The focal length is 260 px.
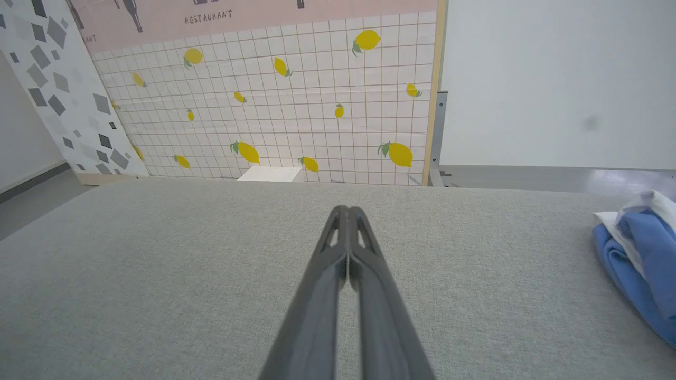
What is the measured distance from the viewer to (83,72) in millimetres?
1018

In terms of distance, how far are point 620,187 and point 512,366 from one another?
1.220 m

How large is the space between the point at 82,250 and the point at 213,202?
17.9 centimetres

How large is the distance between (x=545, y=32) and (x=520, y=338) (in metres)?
0.979

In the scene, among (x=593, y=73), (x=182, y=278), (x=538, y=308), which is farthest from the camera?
(x=593, y=73)

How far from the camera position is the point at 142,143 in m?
1.158

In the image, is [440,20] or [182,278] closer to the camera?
[182,278]

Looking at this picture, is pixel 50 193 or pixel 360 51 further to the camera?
pixel 50 193

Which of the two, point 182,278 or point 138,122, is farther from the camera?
point 138,122

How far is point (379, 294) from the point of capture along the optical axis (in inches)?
2.64

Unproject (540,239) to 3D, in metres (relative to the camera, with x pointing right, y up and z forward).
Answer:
(0.225, -0.056, 0.285)

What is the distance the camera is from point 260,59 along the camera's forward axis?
0.847m

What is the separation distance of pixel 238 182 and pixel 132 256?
20.9 cm

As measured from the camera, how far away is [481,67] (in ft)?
2.847

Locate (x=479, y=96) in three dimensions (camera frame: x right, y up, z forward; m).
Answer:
(0.502, 0.329, 0.916)

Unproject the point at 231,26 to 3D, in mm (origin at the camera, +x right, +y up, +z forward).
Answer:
(-337, 518, 811)

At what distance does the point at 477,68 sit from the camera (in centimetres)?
87.2

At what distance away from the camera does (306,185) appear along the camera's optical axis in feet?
1.497

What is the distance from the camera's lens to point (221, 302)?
24.8cm

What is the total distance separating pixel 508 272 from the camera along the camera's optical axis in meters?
0.248

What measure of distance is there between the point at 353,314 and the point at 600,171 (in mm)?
1235

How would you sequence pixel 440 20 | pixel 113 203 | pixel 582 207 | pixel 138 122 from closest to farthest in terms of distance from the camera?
pixel 582 207, pixel 113 203, pixel 440 20, pixel 138 122

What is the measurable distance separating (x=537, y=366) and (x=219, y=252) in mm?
315
